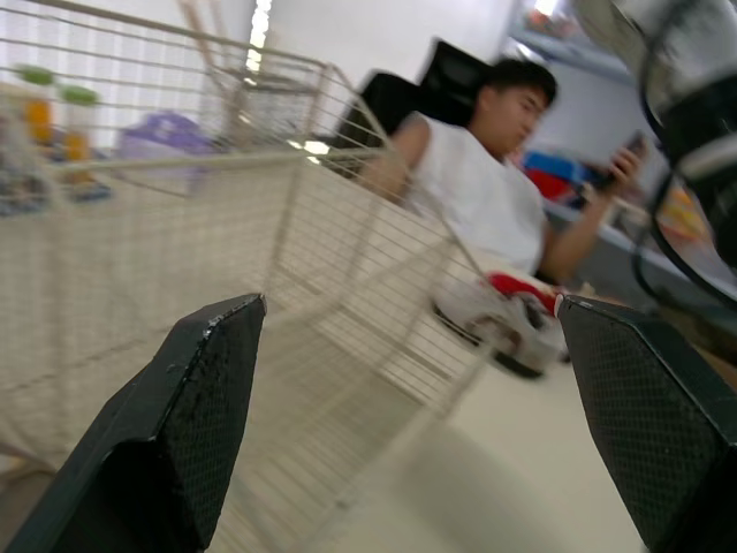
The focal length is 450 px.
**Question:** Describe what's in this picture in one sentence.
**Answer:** A blurry, tilted view between two dark gripper fingers shows a wire basket on a pale surface, with a shoe and someone looking at a phone behind it.

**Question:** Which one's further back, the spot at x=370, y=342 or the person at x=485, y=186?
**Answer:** the person at x=485, y=186

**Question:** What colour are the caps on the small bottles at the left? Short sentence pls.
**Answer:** The bottle caps are green.

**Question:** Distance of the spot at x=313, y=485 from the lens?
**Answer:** 0.300 m

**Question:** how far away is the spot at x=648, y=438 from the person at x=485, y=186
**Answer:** 1.113 m

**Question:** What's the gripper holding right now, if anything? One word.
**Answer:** Nothing

